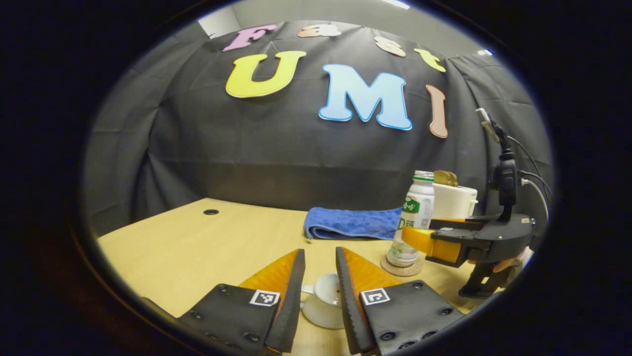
1. Work out which of the wooden table seen at (198,246) and the spot at pixel (374,103) is closer to the camera. Use a full sentence.
In the comparison between the wooden table seen at (198,246) and the spot at pixel (374,103), the closer to the camera is the wooden table seen at (198,246).
2. Work out how far the bottle seen at (415,212) is from the camera's viewpoint. Use a full sentence.
The z-distance from the camera to the bottle seen at (415,212) is 0.207 m.
3. Can you tell me whether the spot at pixel (421,217) or the spot at pixel (442,196) is closer to the camera? Use a full sentence.
In the depth comparison of the spot at pixel (421,217) and the spot at pixel (442,196), the closer one is the spot at pixel (421,217).
